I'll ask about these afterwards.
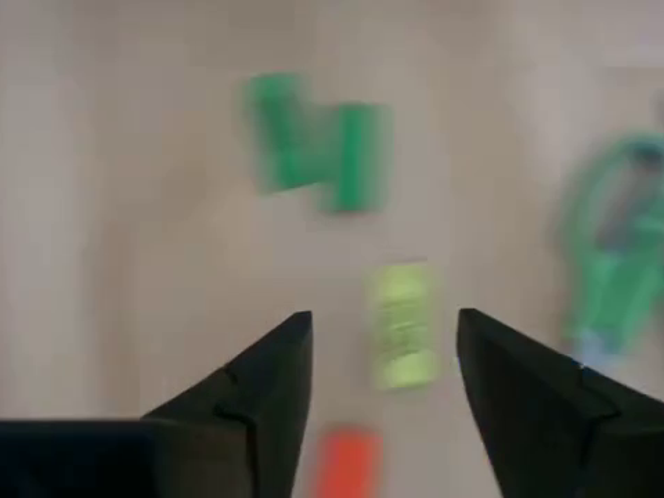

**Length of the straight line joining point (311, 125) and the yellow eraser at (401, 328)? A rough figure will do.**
96mm

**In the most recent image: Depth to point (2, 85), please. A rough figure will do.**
187mm

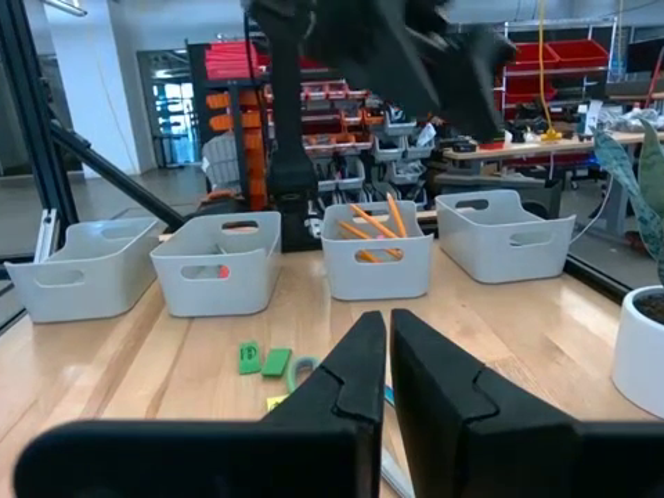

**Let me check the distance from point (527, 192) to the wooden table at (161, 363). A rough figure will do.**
1806mm

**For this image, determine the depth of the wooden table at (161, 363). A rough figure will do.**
451mm

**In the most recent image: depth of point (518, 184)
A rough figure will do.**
1945mm

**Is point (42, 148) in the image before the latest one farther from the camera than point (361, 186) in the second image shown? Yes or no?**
No

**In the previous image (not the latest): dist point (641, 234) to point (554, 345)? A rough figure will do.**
66mm

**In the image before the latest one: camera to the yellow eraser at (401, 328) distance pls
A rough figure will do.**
187mm

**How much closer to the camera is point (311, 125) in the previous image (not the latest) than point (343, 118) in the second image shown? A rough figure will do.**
2158mm

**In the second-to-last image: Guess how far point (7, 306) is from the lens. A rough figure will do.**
176mm

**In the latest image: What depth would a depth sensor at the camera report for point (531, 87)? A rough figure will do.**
3522mm

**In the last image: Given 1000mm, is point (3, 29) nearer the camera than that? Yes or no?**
Yes

